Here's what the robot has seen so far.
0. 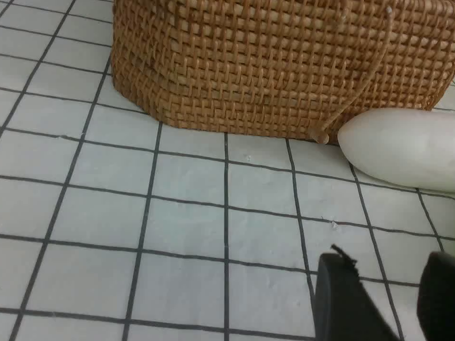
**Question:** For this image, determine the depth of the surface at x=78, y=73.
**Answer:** 33.7 centimetres

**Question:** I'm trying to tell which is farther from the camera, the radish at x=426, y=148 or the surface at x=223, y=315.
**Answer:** the radish at x=426, y=148

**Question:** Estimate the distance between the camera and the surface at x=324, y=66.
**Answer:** 29.4 centimetres

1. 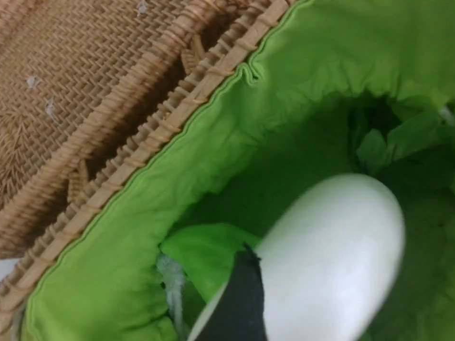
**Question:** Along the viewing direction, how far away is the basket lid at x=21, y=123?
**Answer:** 33.2 centimetres

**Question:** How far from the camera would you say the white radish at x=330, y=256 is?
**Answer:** 17.3 centimetres

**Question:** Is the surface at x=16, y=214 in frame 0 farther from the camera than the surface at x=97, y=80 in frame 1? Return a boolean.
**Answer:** false

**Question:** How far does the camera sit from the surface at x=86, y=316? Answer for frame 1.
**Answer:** 21.7 centimetres

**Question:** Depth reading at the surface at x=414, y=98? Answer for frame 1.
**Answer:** 22.1 centimetres

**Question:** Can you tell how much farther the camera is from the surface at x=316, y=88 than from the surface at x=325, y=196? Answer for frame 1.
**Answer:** 3.9 centimetres

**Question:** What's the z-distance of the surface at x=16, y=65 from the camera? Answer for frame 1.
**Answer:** 34.6 centimetres

